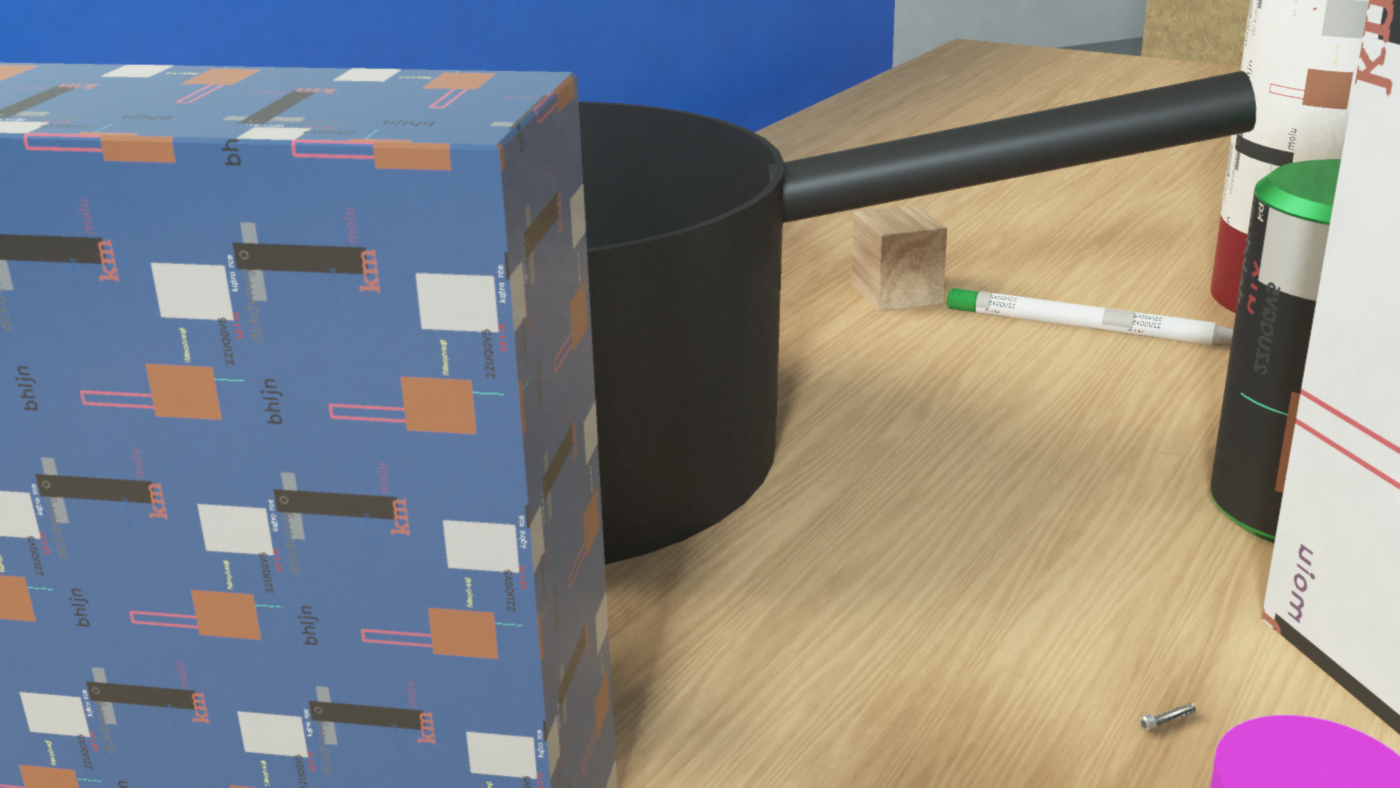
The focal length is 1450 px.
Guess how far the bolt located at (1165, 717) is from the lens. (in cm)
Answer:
Approx. 41.3 cm
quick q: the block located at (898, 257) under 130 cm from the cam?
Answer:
Yes
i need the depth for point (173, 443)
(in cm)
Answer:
Approx. 29.2 cm
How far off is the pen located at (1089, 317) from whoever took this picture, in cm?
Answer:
Approx. 67.2 cm
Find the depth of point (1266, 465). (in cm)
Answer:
Approx. 49.1 cm
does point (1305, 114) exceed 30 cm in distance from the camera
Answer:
Yes
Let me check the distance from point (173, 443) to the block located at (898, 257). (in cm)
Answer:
Approx. 45.4 cm
